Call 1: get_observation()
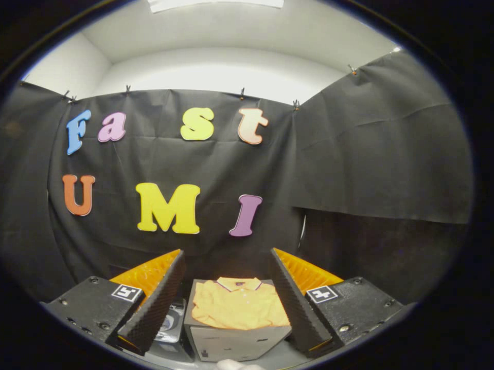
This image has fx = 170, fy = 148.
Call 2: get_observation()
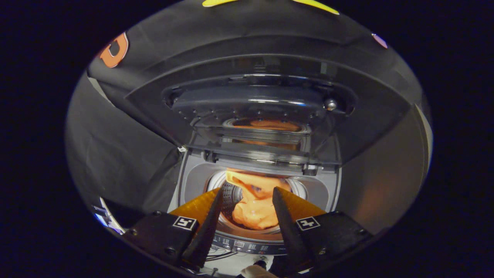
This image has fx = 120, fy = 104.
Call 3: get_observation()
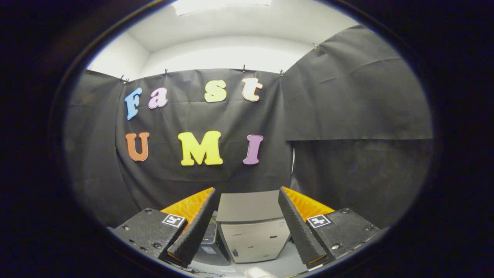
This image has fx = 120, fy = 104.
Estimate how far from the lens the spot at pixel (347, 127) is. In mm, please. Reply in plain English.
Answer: 457 millimeters from the camera.
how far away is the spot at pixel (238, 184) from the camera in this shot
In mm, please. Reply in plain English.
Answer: That's 1057 millimeters.
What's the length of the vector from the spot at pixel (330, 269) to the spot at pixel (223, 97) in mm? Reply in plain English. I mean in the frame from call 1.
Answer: Looks like 1263 millimeters.
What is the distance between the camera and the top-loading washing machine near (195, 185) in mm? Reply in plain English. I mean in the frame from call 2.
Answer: The camera is 262 millimeters from the top-loading washing machine near (195, 185).
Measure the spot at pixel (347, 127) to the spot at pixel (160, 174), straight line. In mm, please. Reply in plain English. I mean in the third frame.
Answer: Best guess: 1422 millimeters.
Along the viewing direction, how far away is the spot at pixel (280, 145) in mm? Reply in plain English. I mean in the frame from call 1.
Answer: Maybe 978 millimeters.
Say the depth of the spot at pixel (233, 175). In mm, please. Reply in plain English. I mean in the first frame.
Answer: The depth is 908 millimeters.
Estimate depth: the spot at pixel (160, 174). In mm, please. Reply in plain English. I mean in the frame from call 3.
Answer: Close to 880 millimeters.
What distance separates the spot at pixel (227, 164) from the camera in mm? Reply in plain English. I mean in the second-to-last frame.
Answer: Its depth is about 248 millimeters.
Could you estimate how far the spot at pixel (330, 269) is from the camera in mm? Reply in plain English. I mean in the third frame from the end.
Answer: It's 632 millimeters away.
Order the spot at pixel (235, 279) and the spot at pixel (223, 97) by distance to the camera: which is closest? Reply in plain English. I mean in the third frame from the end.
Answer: The spot at pixel (235, 279) is the nearer one.
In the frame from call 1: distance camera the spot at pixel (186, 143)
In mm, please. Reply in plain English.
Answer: The spot at pixel (186, 143) sits about 838 millimeters away.
